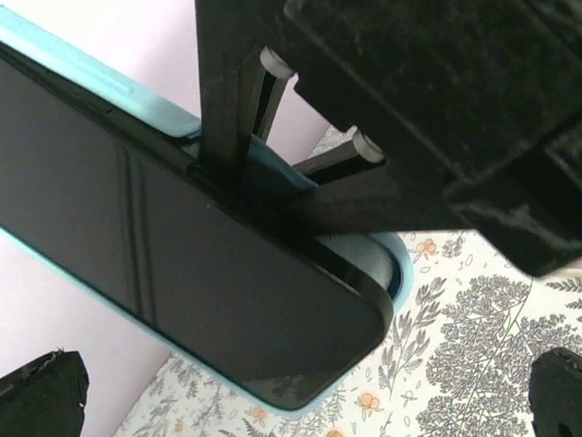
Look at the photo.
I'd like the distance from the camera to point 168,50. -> 16.1 inches
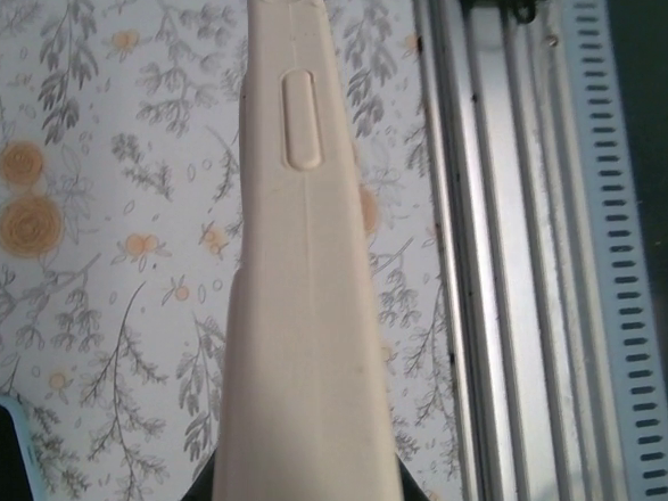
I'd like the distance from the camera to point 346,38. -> 13.8 inches
